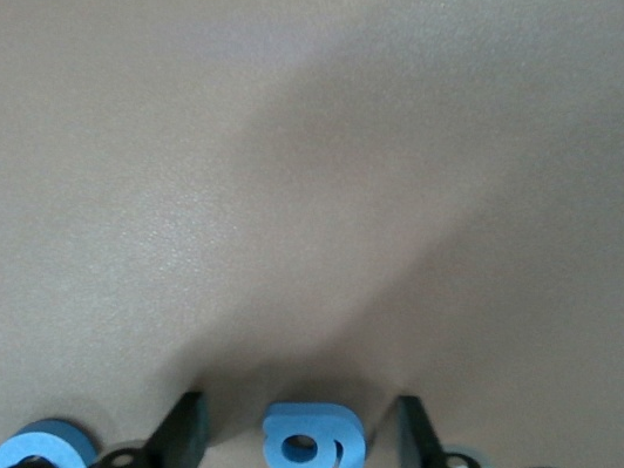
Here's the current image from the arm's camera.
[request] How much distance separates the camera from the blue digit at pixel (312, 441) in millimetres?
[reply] 149 millimetres
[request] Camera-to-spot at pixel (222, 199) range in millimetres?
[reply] 142 millimetres
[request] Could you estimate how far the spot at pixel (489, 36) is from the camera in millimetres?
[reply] 133 millimetres
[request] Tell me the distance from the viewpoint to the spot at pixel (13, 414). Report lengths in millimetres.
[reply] 154 millimetres
